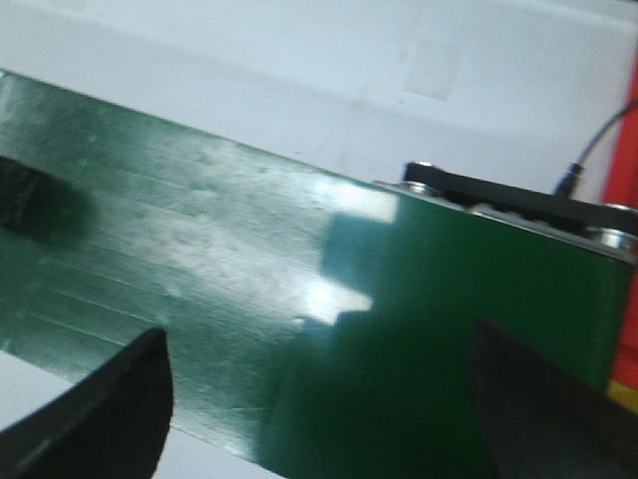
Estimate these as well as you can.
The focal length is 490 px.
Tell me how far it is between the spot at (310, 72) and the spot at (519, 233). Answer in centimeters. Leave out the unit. 18.3
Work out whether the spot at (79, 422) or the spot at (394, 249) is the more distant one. spot at (394, 249)
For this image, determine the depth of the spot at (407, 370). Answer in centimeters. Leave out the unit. 23.0
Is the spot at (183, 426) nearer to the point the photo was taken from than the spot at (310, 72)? yes
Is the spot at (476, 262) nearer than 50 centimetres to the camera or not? yes
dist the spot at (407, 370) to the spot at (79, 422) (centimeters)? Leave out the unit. 17.8
